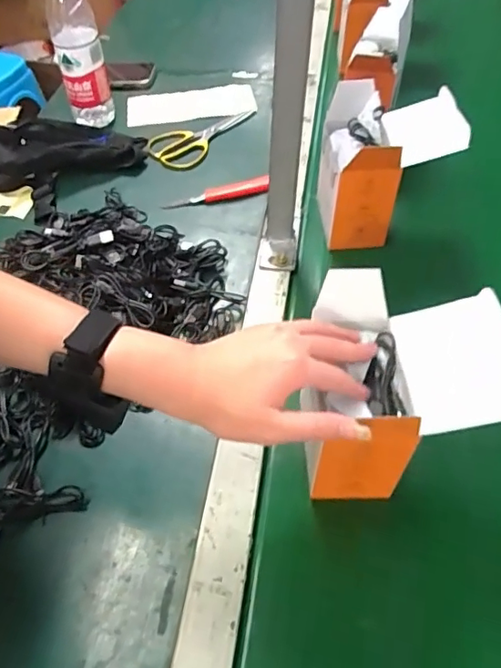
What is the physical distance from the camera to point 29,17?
1.63 m

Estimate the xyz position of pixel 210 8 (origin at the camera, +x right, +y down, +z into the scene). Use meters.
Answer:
(-0.091, -0.734, 1.152)

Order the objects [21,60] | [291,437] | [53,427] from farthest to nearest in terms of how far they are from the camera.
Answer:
[21,60], [53,427], [291,437]

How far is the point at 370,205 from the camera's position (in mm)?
570

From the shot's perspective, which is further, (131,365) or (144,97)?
(144,97)

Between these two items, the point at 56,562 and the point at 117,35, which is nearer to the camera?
the point at 56,562

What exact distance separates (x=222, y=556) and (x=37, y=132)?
2.031ft

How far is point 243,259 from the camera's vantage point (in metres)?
0.61

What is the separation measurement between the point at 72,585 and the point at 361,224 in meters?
0.44

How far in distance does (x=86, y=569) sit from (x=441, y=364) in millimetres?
297

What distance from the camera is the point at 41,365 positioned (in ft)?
1.12

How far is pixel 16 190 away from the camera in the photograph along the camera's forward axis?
2.170 ft

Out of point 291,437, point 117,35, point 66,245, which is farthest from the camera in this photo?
point 117,35

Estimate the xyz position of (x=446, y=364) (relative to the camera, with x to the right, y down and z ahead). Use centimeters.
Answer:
(13.1, 1.9, 37.9)

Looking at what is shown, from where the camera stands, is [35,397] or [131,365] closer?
[131,365]

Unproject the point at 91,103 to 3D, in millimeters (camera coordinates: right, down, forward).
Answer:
(-234, -338, 741)

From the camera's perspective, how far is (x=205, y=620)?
0.39 meters

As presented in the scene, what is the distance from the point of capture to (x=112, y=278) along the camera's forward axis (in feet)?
1.65

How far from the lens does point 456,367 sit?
374mm

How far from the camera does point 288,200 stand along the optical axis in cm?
57.5

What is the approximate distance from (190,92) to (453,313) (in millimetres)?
627

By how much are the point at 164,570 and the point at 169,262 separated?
29.0 cm

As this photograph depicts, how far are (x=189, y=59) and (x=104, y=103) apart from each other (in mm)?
535
